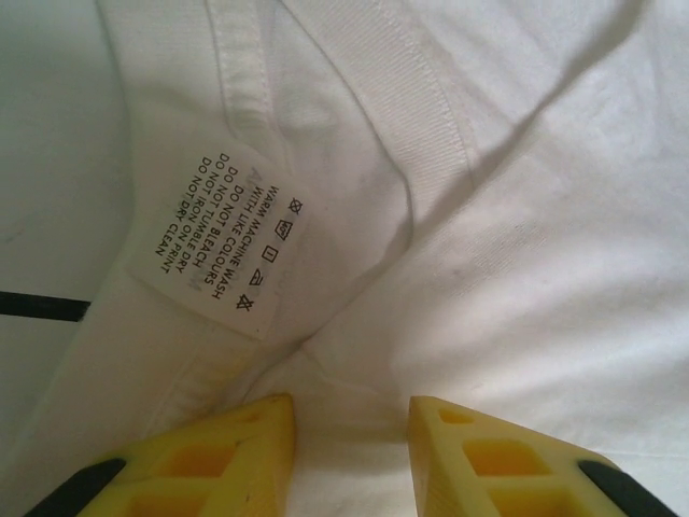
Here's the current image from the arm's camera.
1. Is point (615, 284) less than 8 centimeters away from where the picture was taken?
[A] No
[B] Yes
[A]
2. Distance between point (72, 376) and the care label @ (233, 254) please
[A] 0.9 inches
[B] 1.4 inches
[B]
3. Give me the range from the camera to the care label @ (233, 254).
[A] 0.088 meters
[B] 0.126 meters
[A]
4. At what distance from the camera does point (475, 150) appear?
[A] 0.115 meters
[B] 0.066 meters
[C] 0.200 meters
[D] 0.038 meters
[A]
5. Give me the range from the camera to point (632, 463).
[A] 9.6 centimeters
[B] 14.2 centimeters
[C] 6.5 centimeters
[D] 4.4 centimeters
[B]
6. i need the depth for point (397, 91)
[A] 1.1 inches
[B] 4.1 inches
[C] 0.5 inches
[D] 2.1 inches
[B]
